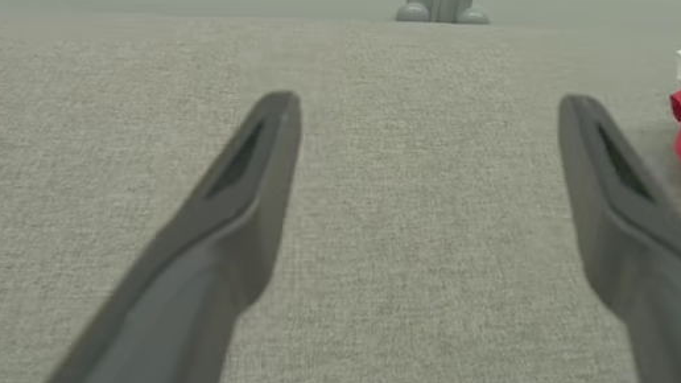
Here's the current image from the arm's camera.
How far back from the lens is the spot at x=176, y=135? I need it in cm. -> Its depth is about 30.6 centimeters.
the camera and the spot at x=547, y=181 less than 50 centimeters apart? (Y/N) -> Y
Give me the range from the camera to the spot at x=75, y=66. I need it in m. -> Maybe 0.354 meters.
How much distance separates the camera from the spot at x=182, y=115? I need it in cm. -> Maybe 32.1 centimeters.
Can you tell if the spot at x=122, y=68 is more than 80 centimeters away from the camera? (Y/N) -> N
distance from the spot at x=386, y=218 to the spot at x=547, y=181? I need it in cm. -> It's about 7.9 centimeters.
